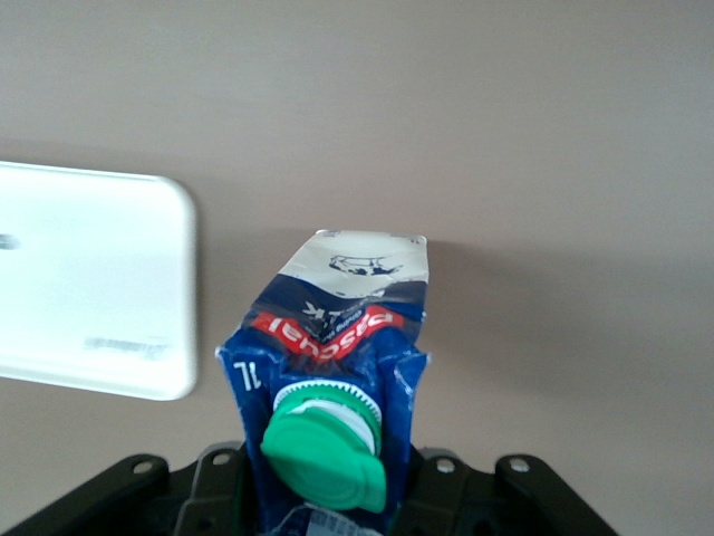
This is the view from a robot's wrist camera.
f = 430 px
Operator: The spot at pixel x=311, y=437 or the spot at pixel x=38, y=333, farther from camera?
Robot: Looks like the spot at pixel x=38, y=333.
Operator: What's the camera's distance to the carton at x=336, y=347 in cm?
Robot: Maybe 12.2 centimetres.
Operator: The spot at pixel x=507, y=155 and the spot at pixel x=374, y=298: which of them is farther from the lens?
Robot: the spot at pixel x=507, y=155
